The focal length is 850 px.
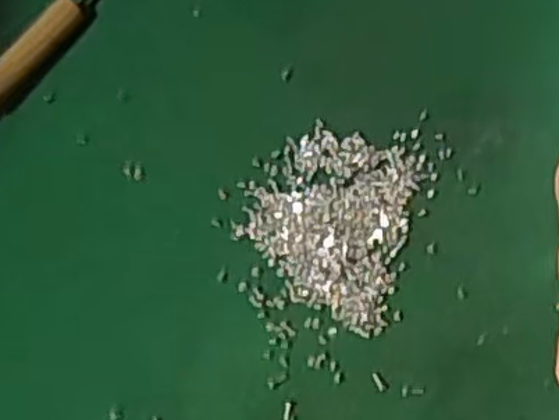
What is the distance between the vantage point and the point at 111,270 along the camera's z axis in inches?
9.73

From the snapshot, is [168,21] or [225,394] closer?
[225,394]

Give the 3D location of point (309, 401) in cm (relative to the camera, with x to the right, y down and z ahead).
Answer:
(0.8, 5.2, 23.0)

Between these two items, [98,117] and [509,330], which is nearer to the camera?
[509,330]

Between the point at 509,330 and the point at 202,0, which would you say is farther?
the point at 202,0

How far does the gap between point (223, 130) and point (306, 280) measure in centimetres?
5.4

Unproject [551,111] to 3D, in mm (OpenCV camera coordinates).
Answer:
(82, -29, 253)

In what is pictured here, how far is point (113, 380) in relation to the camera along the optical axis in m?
0.236

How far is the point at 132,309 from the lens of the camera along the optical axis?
243 millimetres

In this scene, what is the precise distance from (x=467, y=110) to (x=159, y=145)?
0.304 feet

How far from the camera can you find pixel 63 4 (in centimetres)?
26.7

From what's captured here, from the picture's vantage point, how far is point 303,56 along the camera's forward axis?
0.265m

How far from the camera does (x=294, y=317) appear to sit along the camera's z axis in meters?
0.239

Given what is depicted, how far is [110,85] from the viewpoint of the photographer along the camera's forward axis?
26.6 cm

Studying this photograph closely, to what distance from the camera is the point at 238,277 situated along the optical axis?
9.60 inches

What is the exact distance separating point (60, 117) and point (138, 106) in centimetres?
2.3

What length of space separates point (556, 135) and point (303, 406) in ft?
0.359

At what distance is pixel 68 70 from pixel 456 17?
0.389 feet

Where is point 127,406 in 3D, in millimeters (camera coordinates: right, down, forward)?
(-41, 54, 234)

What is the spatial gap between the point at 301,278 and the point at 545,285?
69mm

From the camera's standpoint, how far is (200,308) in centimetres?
24.2
